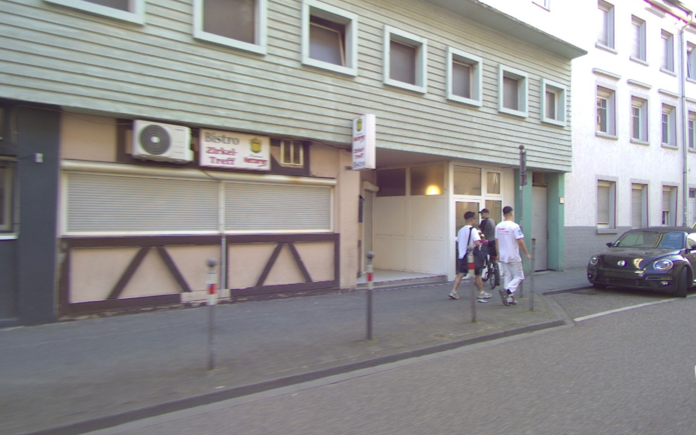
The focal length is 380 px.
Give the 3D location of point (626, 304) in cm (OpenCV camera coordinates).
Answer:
(525, 157, 726)

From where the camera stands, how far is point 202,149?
626 cm

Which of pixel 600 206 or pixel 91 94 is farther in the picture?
pixel 600 206

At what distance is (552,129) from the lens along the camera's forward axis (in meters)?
11.4

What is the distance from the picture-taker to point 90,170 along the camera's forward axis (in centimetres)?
561

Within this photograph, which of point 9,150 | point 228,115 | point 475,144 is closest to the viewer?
point 9,150

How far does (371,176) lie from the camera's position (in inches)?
435

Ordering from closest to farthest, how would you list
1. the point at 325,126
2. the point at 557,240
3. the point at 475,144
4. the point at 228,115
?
1. the point at 228,115
2. the point at 325,126
3. the point at 475,144
4. the point at 557,240

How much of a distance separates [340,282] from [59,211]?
4850 mm

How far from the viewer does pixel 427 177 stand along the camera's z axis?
12394mm

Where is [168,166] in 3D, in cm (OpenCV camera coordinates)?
(-289, -79, 610)

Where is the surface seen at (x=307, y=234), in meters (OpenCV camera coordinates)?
(-0.80, 0.32, 7.45)

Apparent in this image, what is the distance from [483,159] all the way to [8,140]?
9.32 metres

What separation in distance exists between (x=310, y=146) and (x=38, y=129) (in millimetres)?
4211

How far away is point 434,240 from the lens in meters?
9.96

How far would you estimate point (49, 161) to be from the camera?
523cm

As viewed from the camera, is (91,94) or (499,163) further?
(499,163)

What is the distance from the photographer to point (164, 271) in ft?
20.3

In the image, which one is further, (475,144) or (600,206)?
(600,206)

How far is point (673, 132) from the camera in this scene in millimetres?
15724

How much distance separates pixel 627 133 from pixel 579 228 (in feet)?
14.7

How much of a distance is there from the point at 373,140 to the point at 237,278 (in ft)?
12.4

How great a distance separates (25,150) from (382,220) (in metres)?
7.87
